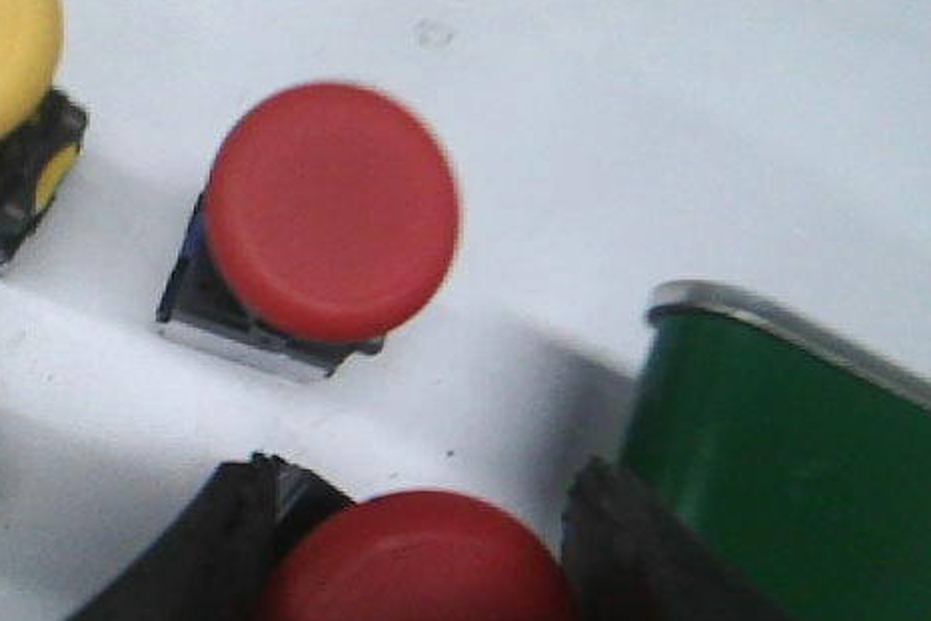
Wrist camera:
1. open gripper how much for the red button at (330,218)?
Maybe 3.8 cm.
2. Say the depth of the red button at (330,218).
Close to 14.3 cm.
